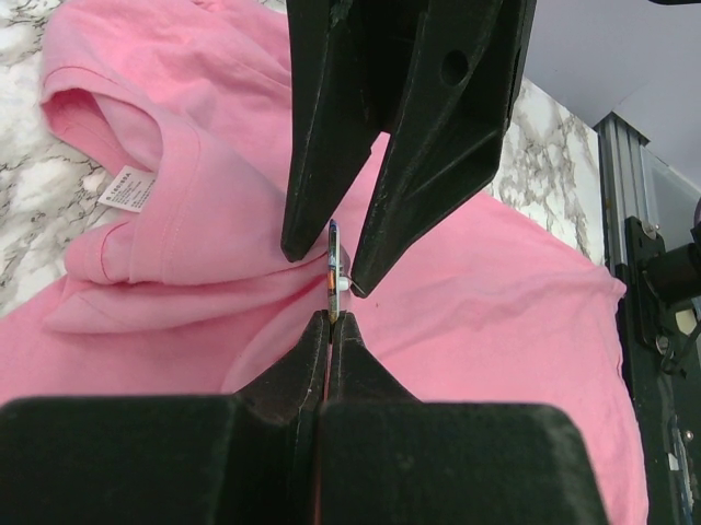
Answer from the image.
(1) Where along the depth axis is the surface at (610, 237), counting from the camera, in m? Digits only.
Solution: 0.559
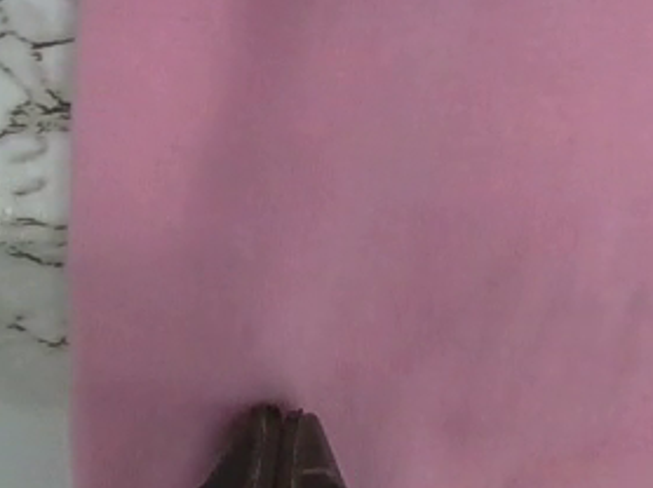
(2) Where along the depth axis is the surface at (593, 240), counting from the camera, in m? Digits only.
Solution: 0.149
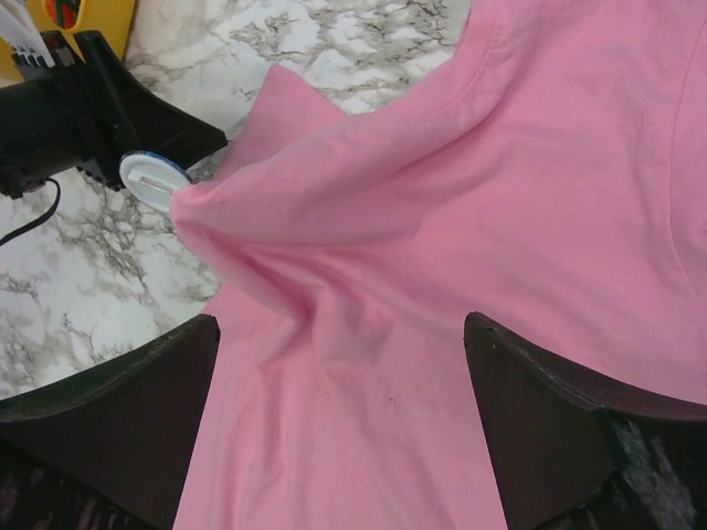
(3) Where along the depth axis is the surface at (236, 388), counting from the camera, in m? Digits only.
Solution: 0.363
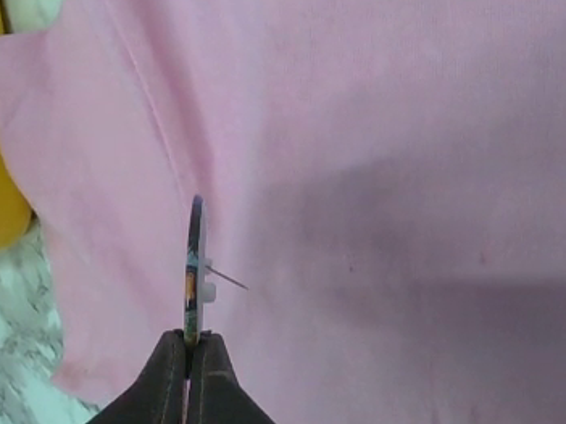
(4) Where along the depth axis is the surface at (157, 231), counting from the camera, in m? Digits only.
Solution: 0.246
